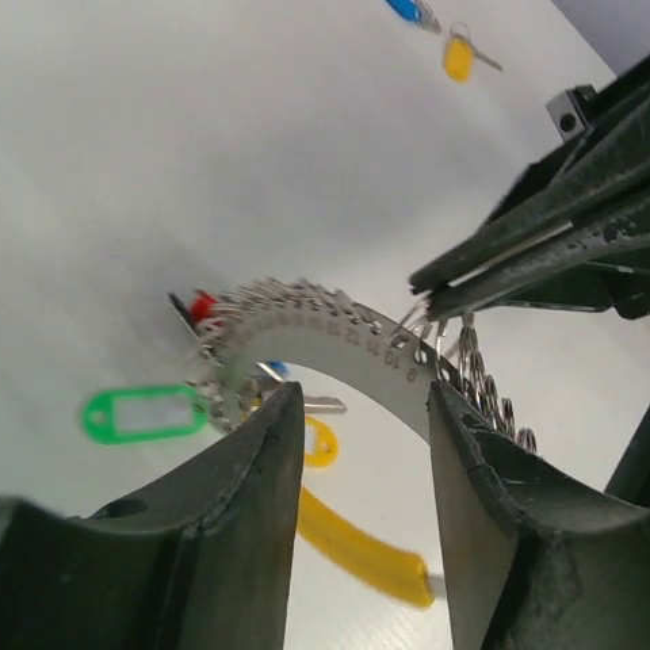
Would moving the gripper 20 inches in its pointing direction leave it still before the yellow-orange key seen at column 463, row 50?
No.
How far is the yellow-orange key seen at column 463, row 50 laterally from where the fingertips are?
Right by 3.2 inches.
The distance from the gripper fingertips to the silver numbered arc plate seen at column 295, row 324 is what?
About 1.3 inches.
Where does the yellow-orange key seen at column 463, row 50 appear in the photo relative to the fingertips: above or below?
Above.
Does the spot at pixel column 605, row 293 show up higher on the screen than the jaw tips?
Yes.
